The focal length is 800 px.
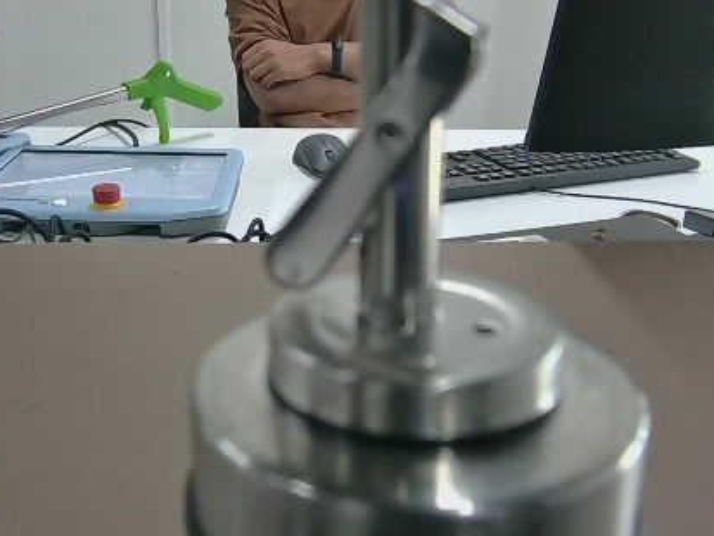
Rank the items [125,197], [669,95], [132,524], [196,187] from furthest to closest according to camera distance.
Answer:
[196,187]
[125,197]
[669,95]
[132,524]

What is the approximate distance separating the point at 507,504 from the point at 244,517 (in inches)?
2.08

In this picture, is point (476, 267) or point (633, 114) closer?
point (476, 267)

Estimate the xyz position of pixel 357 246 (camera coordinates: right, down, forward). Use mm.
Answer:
(0, -14, 526)

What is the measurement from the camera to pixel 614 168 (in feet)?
3.563

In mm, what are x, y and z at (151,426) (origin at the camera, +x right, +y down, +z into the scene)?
(-98, 76, 380)

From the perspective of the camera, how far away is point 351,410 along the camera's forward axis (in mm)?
166

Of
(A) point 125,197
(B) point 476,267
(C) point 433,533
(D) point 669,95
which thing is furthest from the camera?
(A) point 125,197

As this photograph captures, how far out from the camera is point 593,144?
0.718 m

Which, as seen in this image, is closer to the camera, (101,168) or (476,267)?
(476,267)

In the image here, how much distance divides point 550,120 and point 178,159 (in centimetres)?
49.3

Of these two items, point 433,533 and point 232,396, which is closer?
point 433,533

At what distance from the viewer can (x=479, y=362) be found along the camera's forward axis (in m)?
0.169

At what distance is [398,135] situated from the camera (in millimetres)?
165

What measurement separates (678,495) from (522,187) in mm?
692

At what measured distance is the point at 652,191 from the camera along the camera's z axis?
1048mm

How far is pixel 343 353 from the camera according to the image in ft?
0.563

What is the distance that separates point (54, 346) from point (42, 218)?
0.406 meters

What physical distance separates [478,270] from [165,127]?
71.2 cm

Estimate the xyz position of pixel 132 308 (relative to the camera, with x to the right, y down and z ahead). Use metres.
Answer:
(-0.137, 0.025, 0.483)

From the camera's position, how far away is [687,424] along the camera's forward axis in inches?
16.11

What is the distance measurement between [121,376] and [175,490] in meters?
0.096

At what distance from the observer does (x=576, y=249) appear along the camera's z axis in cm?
60.2
